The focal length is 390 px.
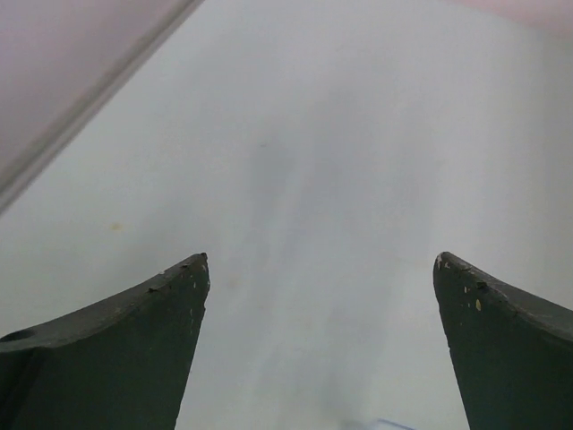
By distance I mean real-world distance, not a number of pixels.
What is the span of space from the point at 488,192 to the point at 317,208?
0.150 meters

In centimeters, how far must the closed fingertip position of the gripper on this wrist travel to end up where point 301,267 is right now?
12.5

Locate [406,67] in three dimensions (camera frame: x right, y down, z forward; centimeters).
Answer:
(12.6, -15.4, 39.0)

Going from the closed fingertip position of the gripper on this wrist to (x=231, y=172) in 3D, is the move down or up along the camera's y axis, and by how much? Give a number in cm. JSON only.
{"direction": "up", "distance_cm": 5.3}

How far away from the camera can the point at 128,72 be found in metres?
0.368

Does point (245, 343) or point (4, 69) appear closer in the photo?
point (245, 343)

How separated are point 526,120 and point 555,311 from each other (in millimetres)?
349

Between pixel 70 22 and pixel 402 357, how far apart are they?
0.384 metres

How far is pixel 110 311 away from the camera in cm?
9.5

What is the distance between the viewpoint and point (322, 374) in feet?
0.777

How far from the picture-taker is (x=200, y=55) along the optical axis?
379mm

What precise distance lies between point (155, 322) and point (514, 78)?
441mm

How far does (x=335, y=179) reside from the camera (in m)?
0.313

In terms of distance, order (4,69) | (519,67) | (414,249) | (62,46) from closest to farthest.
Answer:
1. (414,249)
2. (4,69)
3. (62,46)
4. (519,67)

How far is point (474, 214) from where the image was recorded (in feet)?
0.989

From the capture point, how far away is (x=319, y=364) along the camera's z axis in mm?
240

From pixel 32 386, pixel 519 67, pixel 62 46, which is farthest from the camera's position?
pixel 519 67

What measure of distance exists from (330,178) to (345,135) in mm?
50

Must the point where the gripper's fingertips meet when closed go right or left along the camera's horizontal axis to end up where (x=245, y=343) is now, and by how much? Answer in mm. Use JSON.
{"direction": "left", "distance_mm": 38}

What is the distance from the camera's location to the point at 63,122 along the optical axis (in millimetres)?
363

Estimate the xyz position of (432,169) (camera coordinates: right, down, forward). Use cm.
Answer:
(12.7, -3.9, 32.3)

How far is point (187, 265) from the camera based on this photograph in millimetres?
135

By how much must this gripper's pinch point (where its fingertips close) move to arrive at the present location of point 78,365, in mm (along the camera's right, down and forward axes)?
(-52, 9, -73)

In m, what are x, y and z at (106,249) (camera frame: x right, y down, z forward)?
(-0.121, 0.023, 0.273)

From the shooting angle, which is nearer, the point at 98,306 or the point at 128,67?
the point at 98,306

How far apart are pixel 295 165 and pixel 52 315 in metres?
0.195

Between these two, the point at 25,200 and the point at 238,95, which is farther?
the point at 238,95
